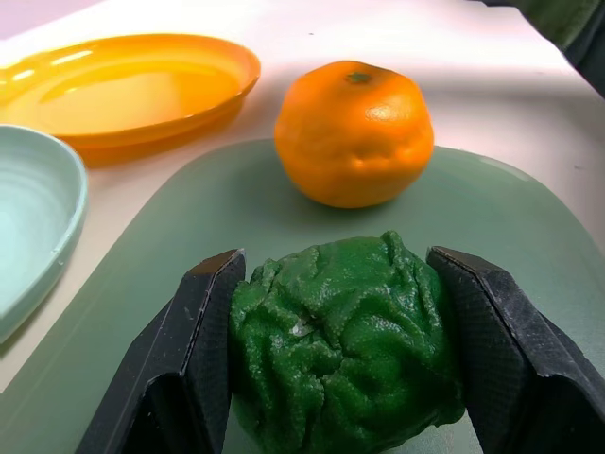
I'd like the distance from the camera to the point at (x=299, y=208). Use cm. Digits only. 19.8
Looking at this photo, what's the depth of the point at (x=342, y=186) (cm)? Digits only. 17.1
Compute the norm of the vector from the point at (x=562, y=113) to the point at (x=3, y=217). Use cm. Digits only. 37.1
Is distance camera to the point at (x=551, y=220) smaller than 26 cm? yes
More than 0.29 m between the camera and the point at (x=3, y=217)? no
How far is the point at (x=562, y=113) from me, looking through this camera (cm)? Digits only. 27.4
